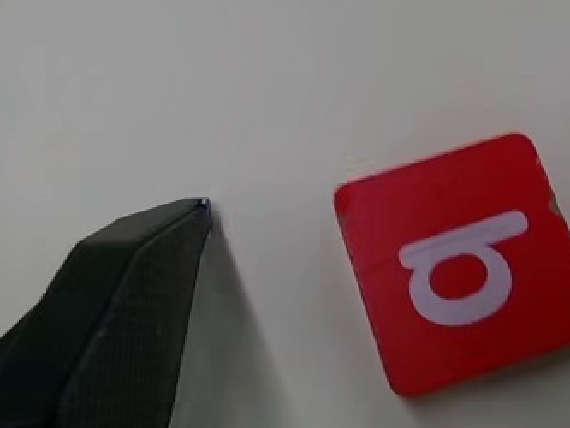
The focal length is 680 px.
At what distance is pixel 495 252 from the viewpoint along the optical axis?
0.311 ft

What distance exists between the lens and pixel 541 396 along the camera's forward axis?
0.10m

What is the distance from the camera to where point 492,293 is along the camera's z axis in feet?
0.31

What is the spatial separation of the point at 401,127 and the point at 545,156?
0.079 ft

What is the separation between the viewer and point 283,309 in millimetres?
106

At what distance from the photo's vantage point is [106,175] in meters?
0.12

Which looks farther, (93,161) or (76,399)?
(93,161)

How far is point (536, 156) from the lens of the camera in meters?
0.10

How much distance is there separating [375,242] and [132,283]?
37 millimetres

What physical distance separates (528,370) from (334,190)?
0.04 m

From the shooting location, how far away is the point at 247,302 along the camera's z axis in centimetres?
10.7

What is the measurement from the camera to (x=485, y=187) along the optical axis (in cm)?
9.7

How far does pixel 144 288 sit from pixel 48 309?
0.036ft

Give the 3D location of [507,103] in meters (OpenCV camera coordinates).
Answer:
(0.037, -0.019, 0.109)

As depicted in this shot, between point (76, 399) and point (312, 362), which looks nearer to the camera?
point (76, 399)

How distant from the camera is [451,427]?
3.86 inches

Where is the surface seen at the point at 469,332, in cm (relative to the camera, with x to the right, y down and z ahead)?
(2.6, 1.7, 9.3)

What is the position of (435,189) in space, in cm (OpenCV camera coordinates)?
(2.2, -0.4, 9.8)

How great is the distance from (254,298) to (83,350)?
0.143ft

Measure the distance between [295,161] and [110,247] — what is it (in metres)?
0.04
